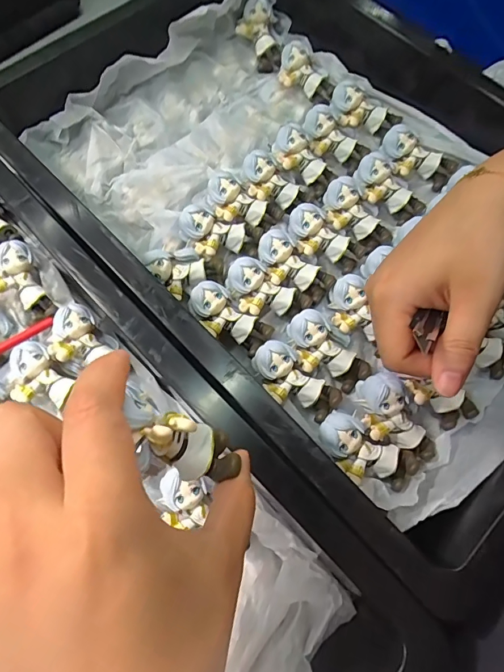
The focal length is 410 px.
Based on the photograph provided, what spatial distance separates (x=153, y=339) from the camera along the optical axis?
9.25 inches

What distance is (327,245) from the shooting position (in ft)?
1.031

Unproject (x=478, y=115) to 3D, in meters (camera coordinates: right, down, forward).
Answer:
(0.178, -0.173, 0.323)

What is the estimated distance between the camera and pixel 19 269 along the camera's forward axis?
28.8 centimetres

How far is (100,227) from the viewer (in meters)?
0.257

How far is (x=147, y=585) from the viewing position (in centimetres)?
11.2

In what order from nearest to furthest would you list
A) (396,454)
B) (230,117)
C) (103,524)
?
(103,524) → (396,454) → (230,117)

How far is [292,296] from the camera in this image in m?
0.297

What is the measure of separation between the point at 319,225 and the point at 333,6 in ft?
0.632

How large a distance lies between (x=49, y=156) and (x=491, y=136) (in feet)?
1.175

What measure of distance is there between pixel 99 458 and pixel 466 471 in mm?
228

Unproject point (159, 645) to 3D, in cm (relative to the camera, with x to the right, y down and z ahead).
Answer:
(-2.5, 8.2, 10.9)

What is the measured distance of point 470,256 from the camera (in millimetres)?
192

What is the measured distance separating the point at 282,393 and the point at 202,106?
27.6 centimetres

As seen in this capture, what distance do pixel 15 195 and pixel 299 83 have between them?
0.263 metres

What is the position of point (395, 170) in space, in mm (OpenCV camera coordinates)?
(120, -138, 344)

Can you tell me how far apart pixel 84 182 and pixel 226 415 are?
243 mm

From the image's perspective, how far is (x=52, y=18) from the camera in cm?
42.2

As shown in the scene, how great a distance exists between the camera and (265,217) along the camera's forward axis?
32.8 centimetres

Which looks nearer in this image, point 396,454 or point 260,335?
point 396,454

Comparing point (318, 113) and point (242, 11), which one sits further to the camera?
point (242, 11)

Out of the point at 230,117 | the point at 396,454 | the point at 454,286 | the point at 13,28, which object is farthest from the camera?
the point at 13,28

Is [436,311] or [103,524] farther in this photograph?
[436,311]
